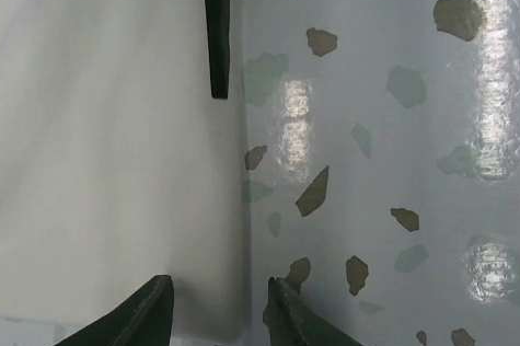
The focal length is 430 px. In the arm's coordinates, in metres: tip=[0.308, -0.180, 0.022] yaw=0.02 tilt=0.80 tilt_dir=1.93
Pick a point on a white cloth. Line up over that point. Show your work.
White cloth: pixel (62, 148)
Going straight down, the gripper lands at: (228, 279)
Error right in the image ~ -0.072 m
Error up in the image ~ 0.048 m
Image right, in the arm's axes = (cos(yaw), sin(yaw)) = (cos(0.02), sin(0.02)) = (1.000, 0.020)
Image up, in the arm's axes = (-sin(yaw), cos(yaw)) = (-0.020, 1.000)
Move = error right * image right + error up * image up = -0.072 * (1.000, 0.020) + 0.048 * (-0.020, 1.000) = (-0.073, 0.047) m
Goal = tip + move = (0.308, -0.180) + (-0.073, 0.047) = (0.235, -0.133) m
Distance to move = sqrt((-0.073)**2 + 0.047**2) = 0.087 m
Already lined up (within 0.02 m)? 0.087 >= 0.02, so no
